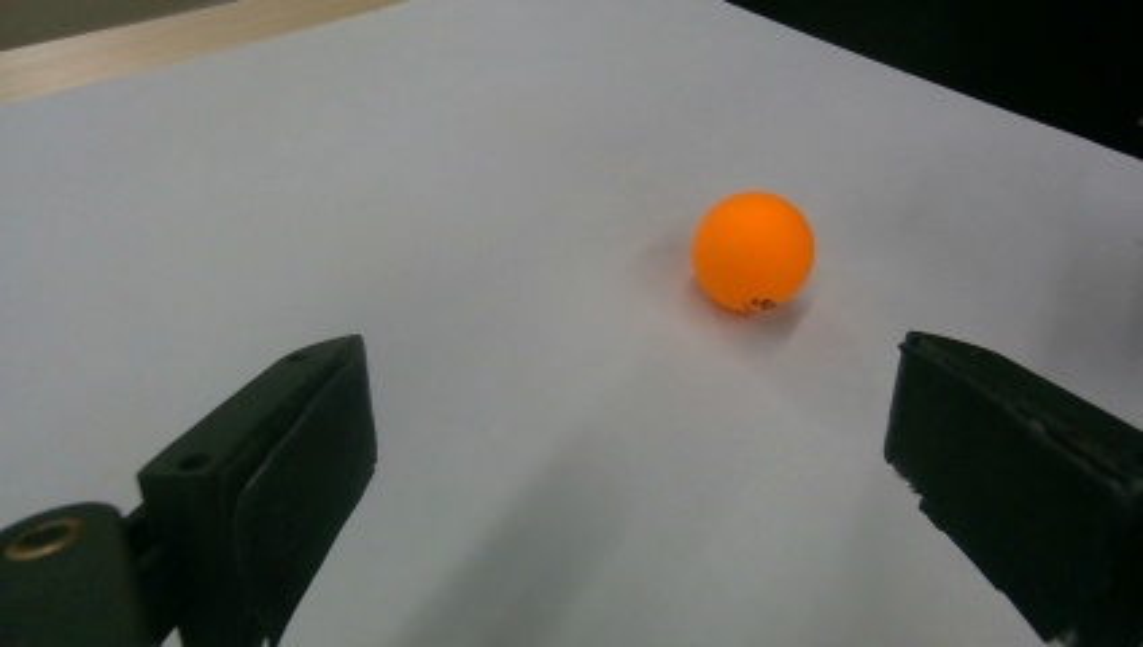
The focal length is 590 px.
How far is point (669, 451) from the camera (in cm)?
16.6
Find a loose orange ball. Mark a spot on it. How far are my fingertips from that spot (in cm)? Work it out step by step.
Where the fingertips would meet: at (625, 357), depth ≈ 11.2 cm
Loose orange ball: at (753, 252), depth ≈ 18.0 cm
Forward = object depth - fingertip depth = 18.0 - 11.2 = 6.8 cm
Right of the fingertips ≈ 4.6 cm
Down from the fingertips ≈ -2.8 cm
Total distance = √(forward² + right² + down²) = √(6.8² + 4.6² + (-2.8)²) = 8.7 cm
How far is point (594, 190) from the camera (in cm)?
24.3
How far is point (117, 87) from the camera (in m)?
0.254
